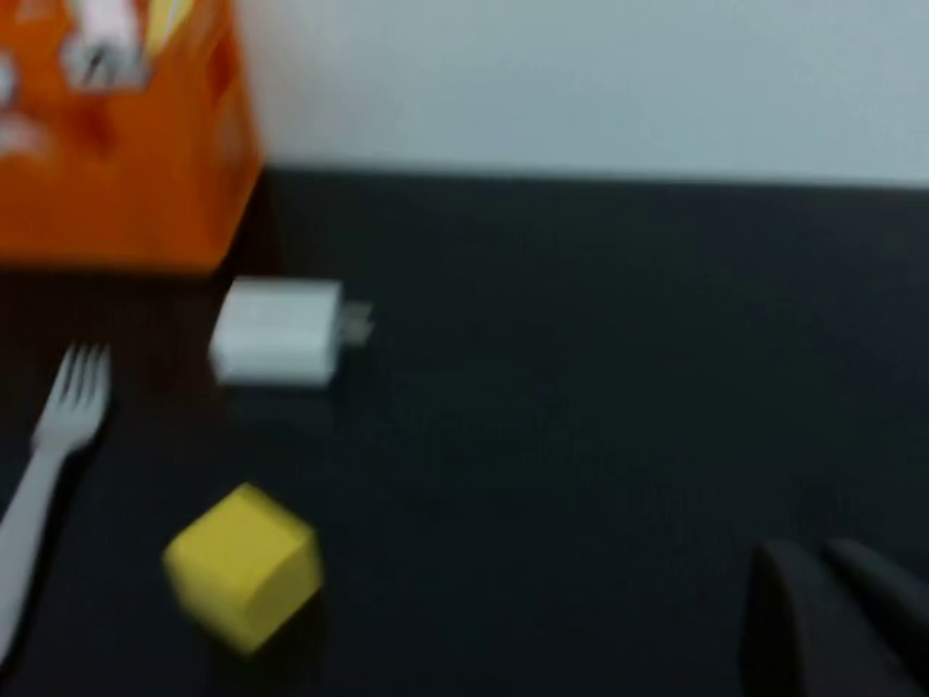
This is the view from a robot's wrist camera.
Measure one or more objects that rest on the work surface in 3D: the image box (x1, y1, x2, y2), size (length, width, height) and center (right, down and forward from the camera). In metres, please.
yellow cube: [164, 485, 322, 653], [0.038, 0.038, 0.036], [-0.076, 0.081, 0.311] m

